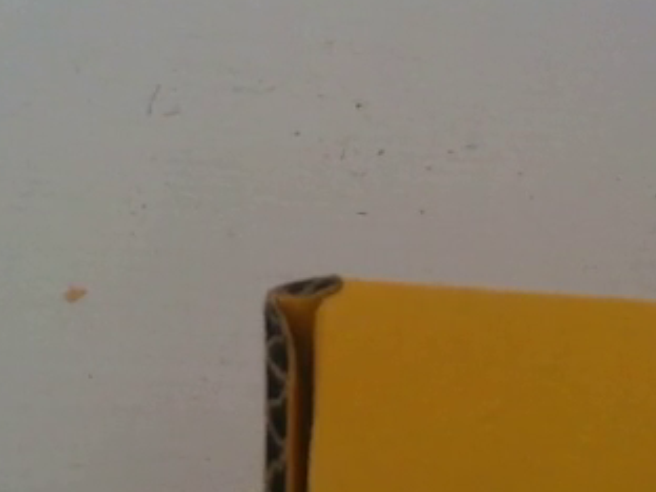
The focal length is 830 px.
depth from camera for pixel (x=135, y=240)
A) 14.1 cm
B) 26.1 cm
A

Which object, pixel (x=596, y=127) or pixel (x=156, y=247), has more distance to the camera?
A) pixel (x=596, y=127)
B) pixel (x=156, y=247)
A

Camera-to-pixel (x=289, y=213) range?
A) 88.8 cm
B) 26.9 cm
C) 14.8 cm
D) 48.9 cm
C

